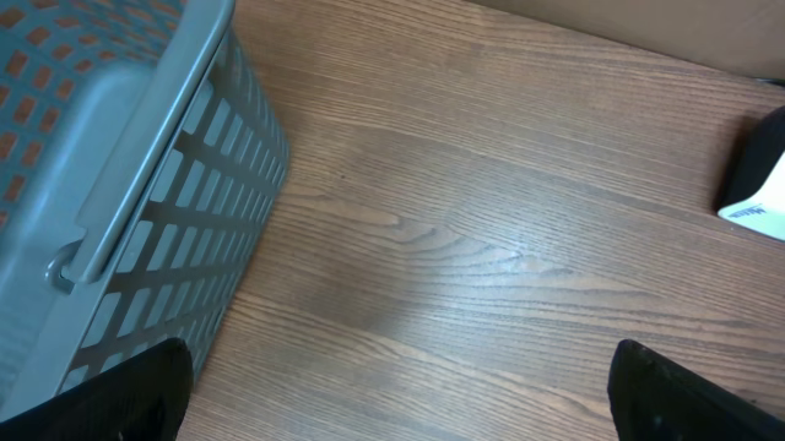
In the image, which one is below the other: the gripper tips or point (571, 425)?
point (571, 425)
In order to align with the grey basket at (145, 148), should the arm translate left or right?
left
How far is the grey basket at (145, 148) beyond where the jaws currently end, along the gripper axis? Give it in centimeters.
7.7
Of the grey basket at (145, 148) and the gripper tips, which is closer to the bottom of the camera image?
the gripper tips
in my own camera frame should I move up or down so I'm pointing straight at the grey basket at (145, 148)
up
